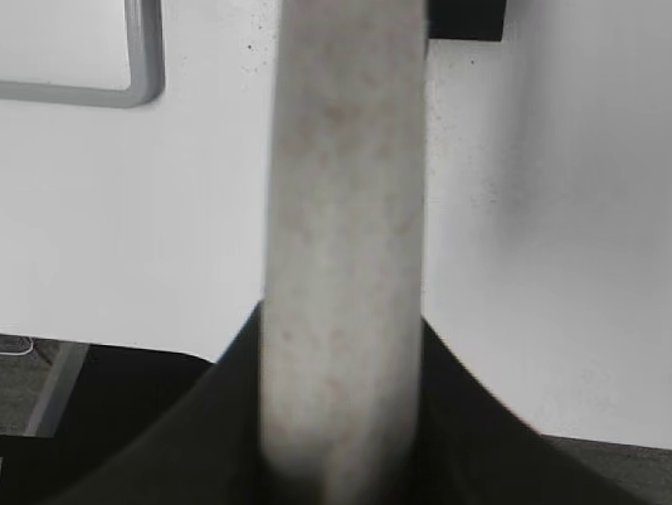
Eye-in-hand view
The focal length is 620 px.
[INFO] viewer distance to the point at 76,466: 21.9 in.
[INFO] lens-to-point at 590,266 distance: 10.6 in.
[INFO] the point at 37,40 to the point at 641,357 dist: 11.7 in.
